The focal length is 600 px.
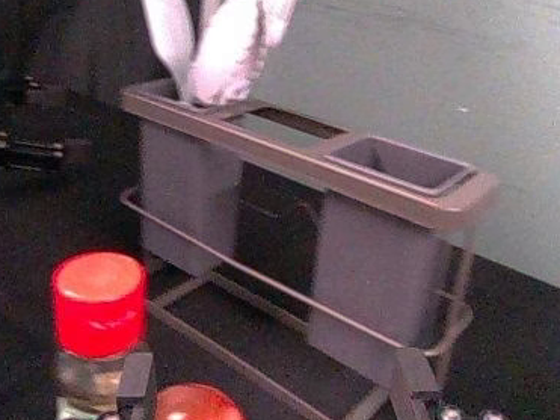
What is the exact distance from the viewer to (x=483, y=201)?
29.1 centimetres

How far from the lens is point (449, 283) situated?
53.3 centimetres

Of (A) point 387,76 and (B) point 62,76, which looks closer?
(A) point 387,76

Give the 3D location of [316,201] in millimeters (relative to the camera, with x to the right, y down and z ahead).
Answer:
(37, -10, 639)

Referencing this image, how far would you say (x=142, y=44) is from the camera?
1.002 metres

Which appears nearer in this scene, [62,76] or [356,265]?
[356,265]

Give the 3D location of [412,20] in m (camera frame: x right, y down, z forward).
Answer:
(0.189, -0.271, 0.841)

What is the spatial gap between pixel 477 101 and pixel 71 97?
58.0 centimetres

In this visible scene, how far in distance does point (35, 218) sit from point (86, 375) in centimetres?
37.5

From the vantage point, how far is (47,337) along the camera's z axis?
0.407m

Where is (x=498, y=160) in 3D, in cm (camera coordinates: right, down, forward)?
(30.0, -7.0, 84.1)

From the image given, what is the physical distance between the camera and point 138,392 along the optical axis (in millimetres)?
146

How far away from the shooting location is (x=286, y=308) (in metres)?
0.468

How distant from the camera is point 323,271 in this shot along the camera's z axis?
1.114ft

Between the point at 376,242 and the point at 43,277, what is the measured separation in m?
0.284

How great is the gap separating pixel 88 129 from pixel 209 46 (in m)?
0.454

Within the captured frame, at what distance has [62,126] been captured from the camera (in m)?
0.755

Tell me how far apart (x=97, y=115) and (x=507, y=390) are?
60.2 centimetres

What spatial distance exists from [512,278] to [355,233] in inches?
11.08

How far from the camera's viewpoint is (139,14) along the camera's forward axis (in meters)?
0.973

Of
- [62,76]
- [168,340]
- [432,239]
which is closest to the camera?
[432,239]

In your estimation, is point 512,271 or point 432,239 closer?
point 432,239

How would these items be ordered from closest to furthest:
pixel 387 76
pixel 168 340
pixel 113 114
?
pixel 168 340, pixel 113 114, pixel 387 76
